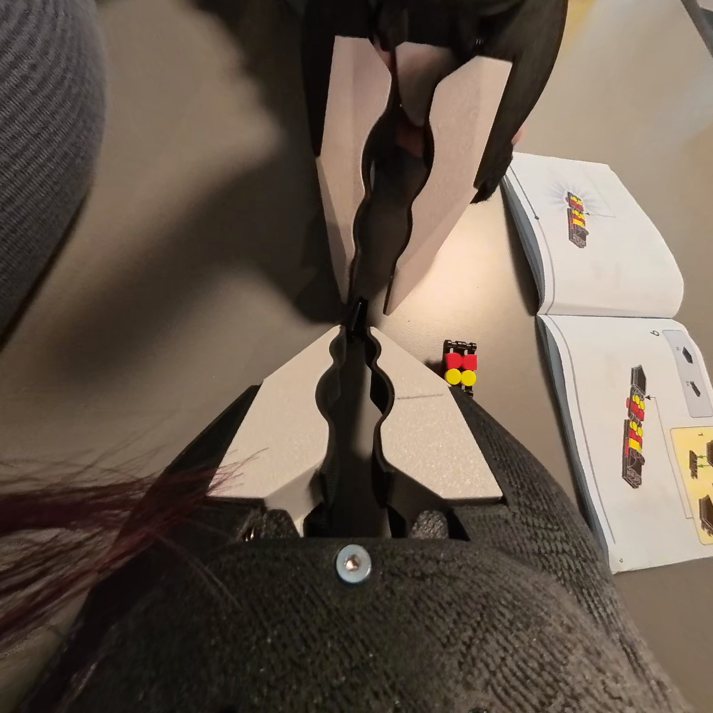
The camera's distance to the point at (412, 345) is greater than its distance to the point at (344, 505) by 1.2 in.
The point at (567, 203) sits 8.0 in from the camera.
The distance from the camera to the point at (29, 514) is 4.4 in.
